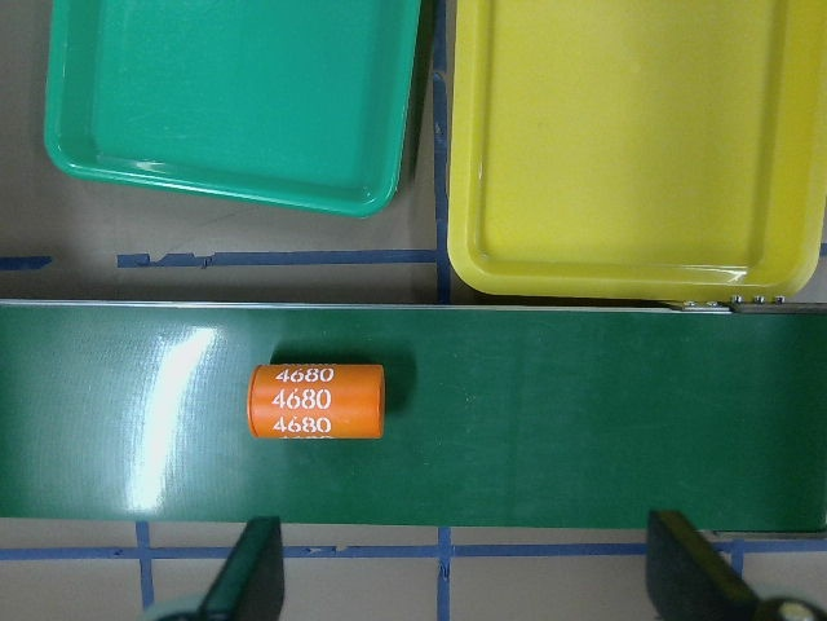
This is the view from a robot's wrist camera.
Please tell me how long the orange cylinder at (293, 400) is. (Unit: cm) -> The object referred to as the orange cylinder at (293, 400) is roughly 8.2 centimetres long.
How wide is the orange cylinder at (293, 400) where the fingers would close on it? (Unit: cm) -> For the orange cylinder at (293, 400), the width is 4.4 centimetres.
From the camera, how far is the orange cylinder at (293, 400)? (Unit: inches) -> The depth of the orange cylinder at (293, 400) is 14.4 inches.
